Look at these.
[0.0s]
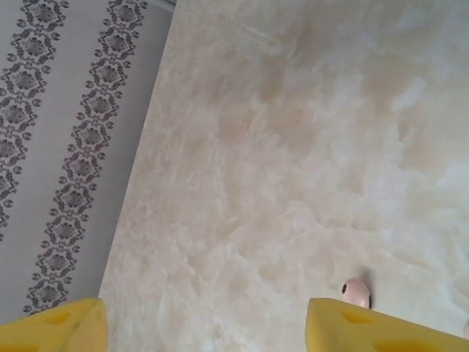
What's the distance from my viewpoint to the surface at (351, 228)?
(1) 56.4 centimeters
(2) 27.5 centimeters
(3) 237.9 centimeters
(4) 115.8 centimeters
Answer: (2)
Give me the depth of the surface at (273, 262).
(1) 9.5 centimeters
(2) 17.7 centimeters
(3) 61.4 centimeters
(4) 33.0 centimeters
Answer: (4)
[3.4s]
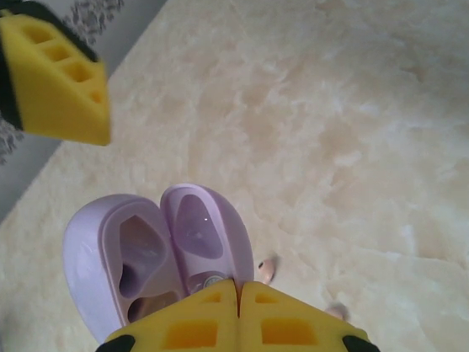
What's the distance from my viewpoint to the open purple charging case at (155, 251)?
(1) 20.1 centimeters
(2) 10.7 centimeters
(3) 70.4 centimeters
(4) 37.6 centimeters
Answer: (2)
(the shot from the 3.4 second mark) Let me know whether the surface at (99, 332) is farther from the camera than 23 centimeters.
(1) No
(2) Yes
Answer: (1)
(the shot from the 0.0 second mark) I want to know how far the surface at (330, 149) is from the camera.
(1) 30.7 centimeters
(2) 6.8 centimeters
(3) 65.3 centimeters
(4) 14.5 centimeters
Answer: (1)
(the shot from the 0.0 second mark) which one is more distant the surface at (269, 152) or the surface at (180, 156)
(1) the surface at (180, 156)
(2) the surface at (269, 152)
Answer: (1)
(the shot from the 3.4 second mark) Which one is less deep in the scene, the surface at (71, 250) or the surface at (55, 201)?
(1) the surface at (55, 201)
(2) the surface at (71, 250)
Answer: (2)
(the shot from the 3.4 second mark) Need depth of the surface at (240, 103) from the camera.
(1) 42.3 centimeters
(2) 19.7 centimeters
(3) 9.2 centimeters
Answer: (1)
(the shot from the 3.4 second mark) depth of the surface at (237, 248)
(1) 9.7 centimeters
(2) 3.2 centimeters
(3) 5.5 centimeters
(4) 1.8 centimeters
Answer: (1)
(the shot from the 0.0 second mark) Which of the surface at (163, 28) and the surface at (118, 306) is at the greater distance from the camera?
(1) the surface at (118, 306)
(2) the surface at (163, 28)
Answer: (2)
